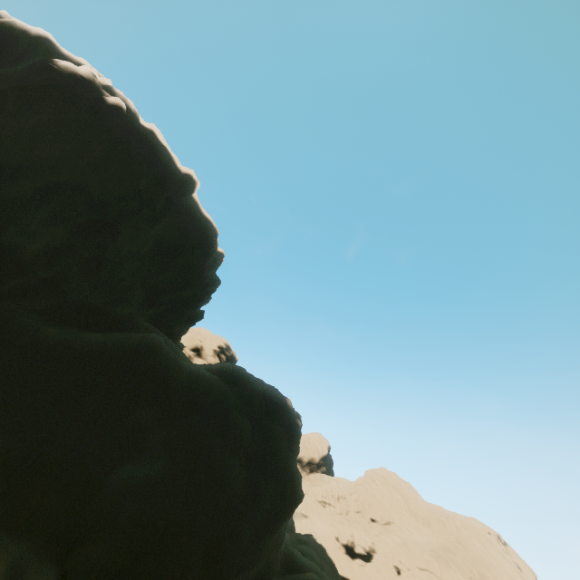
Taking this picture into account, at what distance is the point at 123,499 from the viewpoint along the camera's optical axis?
1552 cm

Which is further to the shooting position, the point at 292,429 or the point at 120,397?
the point at 292,429

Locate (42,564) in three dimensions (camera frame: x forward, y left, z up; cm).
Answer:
(1240, 1060, -1172)

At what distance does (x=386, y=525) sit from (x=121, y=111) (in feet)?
267

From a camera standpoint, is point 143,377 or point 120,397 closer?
point 120,397

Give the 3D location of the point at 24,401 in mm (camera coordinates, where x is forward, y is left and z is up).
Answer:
(16203, 14811, -6253)

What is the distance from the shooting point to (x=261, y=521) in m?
18.5

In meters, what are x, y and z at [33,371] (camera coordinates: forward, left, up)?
(17.28, 15.31, -4.83)

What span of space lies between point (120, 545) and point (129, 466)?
422cm

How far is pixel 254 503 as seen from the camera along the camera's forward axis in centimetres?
1830

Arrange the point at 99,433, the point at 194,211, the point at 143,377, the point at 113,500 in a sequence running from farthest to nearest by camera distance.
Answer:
1. the point at 194,211
2. the point at 143,377
3. the point at 99,433
4. the point at 113,500

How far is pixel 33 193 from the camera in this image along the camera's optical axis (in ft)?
69.4

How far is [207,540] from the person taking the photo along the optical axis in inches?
623

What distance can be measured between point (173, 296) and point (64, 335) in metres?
14.5

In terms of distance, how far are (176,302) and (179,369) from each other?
37.7 feet

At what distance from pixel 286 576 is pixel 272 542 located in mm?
9120

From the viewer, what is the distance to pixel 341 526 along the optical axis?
58844 mm

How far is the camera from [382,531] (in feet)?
194

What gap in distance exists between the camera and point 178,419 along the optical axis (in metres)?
20.4

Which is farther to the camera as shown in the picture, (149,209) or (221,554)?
(149,209)

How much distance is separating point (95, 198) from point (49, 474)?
19.3m

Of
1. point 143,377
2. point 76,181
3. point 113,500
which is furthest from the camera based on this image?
point 76,181

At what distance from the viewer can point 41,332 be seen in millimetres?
19047
